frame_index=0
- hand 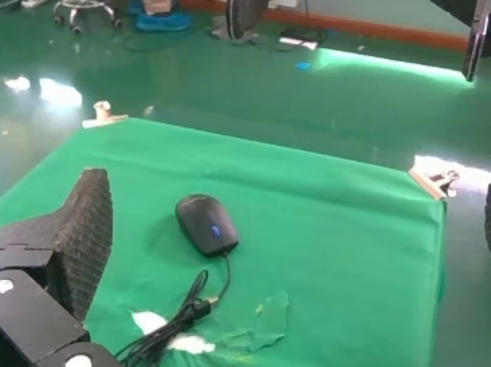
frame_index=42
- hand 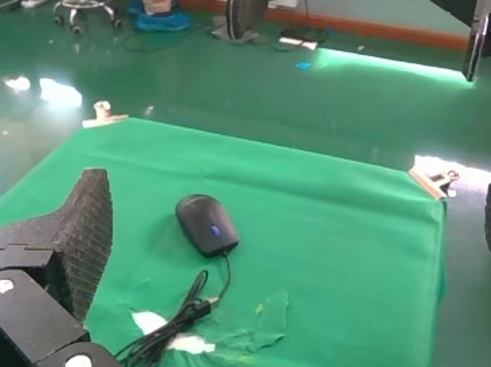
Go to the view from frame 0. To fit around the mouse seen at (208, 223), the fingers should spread 2.2 inches.
